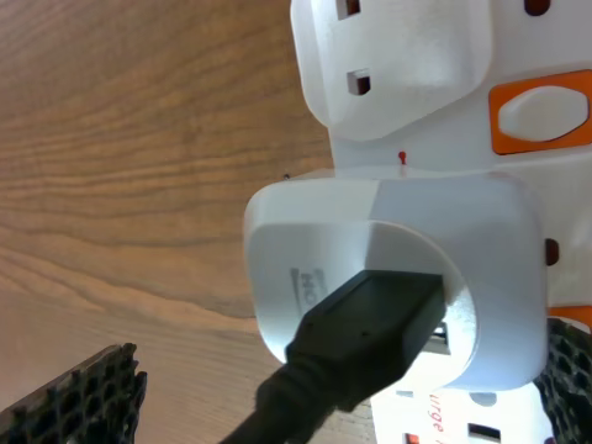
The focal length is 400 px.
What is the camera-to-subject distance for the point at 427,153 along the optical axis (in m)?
0.10

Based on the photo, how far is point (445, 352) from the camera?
0.07m

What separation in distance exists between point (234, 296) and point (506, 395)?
0.12 metres

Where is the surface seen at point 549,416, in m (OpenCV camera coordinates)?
(0.057, 0.043, 0.085)

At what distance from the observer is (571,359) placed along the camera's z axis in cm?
7.6

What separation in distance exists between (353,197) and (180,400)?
0.21 m

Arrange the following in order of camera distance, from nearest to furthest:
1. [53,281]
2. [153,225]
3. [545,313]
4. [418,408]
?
[545,313]
[418,408]
[153,225]
[53,281]

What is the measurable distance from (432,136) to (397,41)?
2.3 cm

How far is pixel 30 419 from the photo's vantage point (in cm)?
6.6

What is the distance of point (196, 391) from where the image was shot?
0.23 m

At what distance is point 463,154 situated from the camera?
9.2 cm

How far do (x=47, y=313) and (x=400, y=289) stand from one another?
0.33 meters

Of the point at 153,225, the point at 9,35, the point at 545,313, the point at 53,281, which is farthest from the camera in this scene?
the point at 53,281

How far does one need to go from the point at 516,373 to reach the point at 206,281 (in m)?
0.15

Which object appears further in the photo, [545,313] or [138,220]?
[138,220]

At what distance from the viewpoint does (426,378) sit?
0.08 meters

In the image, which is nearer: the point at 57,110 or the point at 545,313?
the point at 545,313

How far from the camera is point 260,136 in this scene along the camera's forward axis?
15.7 cm

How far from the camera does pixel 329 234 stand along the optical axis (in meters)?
0.08

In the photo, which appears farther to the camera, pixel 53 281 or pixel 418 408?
pixel 53 281

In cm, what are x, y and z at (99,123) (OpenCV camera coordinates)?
(-10.1, -5.1, 21.1)

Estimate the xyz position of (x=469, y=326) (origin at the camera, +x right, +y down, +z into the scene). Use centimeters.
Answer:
(3.1, 1.9, 7.0)

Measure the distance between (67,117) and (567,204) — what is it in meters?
0.24
